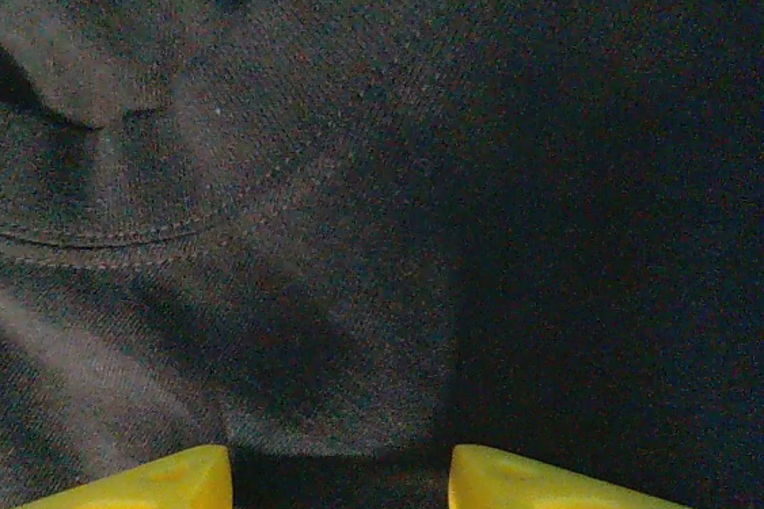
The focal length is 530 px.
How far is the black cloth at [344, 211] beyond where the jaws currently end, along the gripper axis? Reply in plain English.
Looking down the gripper's axis, the fingertips are behind the black cloth at [344, 211] by 1.9cm.
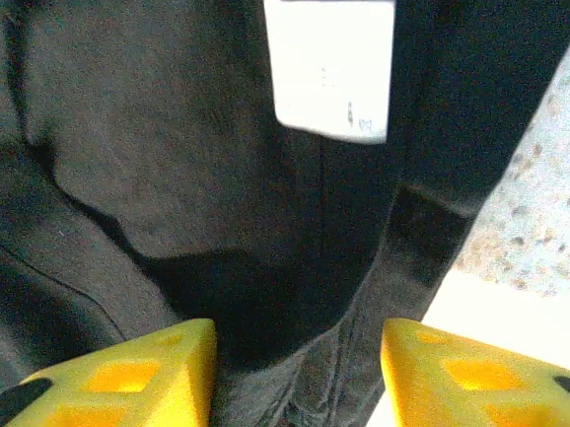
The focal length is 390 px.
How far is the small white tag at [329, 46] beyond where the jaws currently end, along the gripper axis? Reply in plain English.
Looking down the gripper's axis, the fingertips are behind the small white tag at [329, 46] by 1.5cm.
